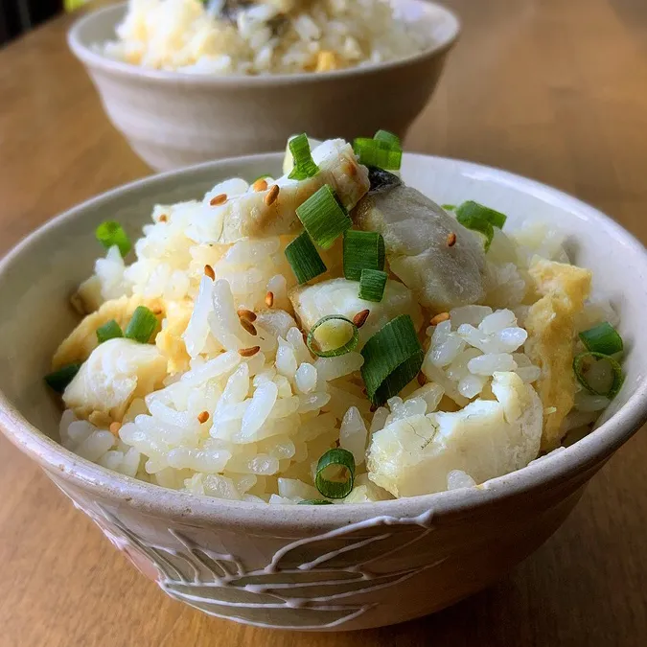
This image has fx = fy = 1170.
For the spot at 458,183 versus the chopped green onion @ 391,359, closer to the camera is the chopped green onion @ 391,359.
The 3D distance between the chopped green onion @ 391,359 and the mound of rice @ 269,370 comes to 0.022 metres.
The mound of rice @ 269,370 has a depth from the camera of 0.209 metres.
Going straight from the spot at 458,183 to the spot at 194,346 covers 0.084 metres.
